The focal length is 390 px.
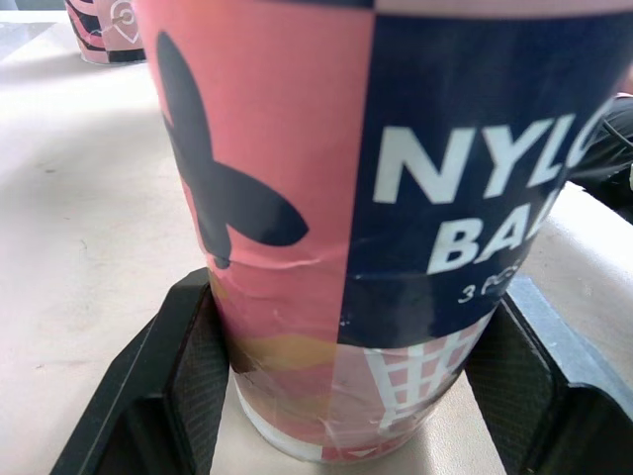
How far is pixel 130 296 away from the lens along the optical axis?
121mm

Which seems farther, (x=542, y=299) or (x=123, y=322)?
(x=123, y=322)

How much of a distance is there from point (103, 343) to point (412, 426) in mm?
84

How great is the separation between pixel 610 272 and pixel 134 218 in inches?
6.96

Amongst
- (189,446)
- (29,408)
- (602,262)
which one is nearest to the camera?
(189,446)

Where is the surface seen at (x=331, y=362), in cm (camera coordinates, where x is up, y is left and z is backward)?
(-2.0, -0.2, -6.3)

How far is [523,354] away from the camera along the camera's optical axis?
6.4 cm

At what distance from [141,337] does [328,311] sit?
3.3cm

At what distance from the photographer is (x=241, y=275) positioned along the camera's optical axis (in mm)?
59

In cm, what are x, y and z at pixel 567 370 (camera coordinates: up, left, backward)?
(-2.0, -3.7, -5.7)

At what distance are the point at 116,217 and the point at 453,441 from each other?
0.453ft

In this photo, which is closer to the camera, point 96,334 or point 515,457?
point 515,457

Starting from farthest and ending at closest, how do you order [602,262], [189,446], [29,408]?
[602,262], [29,408], [189,446]

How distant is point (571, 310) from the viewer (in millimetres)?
122

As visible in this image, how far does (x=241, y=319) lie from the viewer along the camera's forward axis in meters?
0.065

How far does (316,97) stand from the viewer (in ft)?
0.142

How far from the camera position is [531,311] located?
67mm

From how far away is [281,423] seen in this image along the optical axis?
0.263 ft

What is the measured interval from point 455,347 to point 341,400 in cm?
2.2

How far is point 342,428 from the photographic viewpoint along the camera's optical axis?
0.248 feet

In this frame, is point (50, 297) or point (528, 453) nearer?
point (528, 453)

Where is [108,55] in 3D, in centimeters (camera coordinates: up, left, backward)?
(14.6, 16.7, -30.8)

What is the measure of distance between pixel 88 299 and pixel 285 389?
0.081 metres
